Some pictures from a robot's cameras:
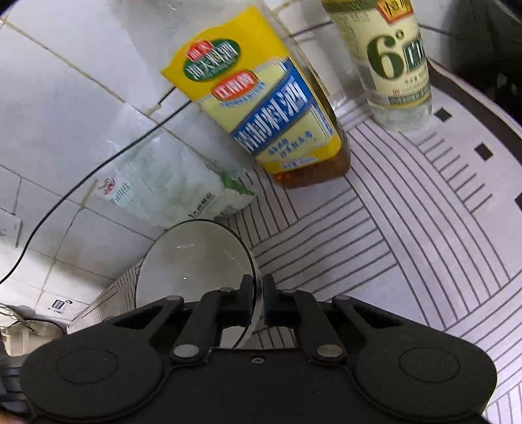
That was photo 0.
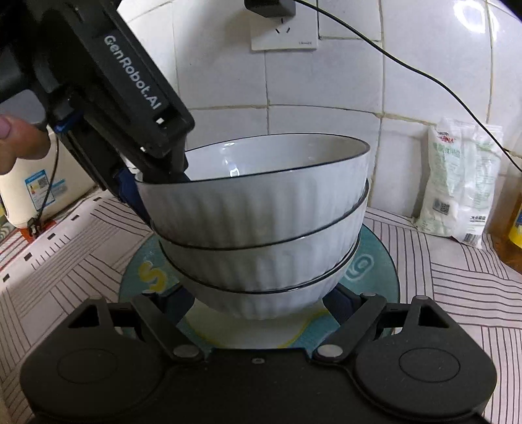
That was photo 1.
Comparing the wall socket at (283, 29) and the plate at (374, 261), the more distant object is the wall socket.
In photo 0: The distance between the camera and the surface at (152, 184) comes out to 20.2 cm.
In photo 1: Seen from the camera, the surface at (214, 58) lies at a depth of 28.7 cm.
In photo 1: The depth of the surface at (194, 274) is 8.2 cm.
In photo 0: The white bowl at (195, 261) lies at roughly 19.2 cm from the camera.
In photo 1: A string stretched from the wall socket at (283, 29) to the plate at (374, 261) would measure 28.0 cm.
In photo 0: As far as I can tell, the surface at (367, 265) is 16.5 cm from the camera.
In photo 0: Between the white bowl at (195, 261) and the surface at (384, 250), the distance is 14.7 cm.
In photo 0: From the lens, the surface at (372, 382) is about 4.2 cm away.
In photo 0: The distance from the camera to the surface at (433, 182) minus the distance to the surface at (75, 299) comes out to -25.3 cm.
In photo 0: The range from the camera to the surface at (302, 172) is 20.3 cm.
